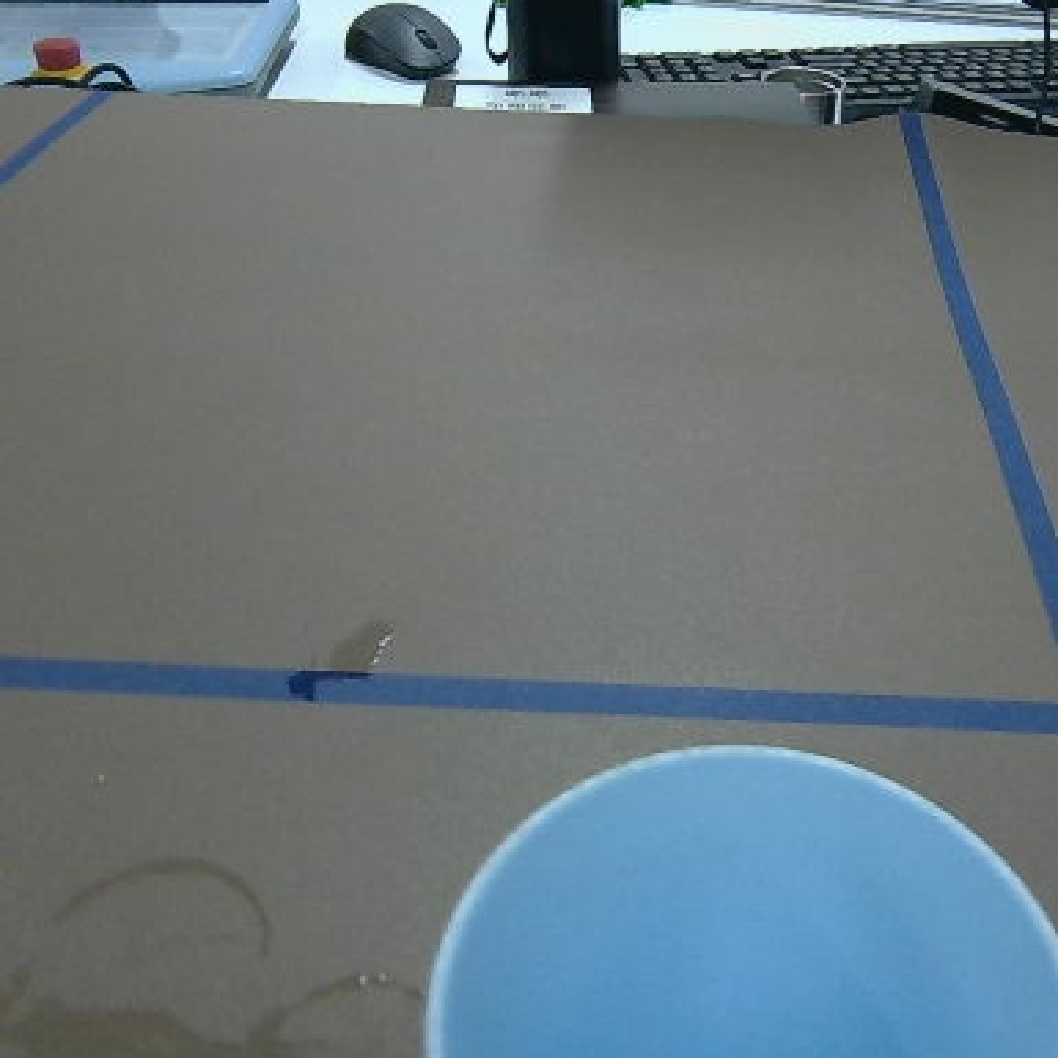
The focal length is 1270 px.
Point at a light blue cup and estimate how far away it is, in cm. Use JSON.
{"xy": [721, 924], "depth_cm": 18.9}
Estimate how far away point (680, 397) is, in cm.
41.4
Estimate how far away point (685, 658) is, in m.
0.313
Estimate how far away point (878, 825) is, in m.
0.177
